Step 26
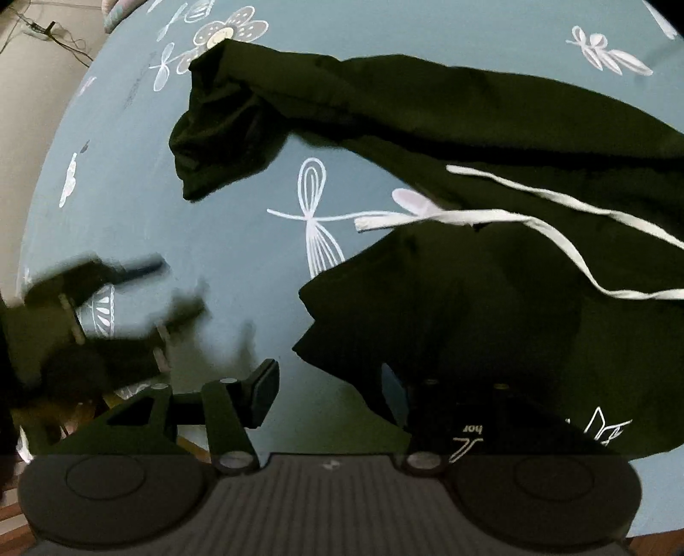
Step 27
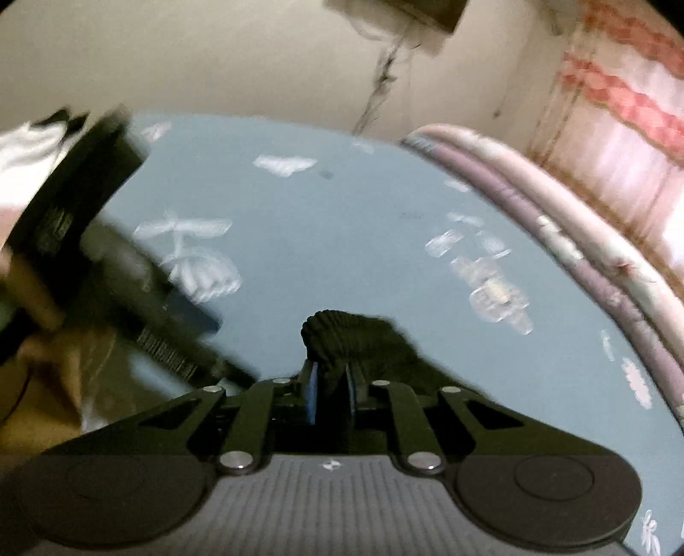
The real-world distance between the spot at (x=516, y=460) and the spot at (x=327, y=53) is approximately 1.559 m.
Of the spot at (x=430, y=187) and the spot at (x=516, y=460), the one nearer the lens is the spot at (x=516, y=460).
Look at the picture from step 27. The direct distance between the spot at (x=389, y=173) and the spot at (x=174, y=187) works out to 0.537 m.
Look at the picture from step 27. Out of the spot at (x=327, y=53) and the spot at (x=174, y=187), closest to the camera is the spot at (x=174, y=187).
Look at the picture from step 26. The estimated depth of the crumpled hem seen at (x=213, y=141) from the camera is 0.250 m.
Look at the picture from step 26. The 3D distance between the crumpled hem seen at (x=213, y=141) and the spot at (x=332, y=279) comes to 0.172 m.
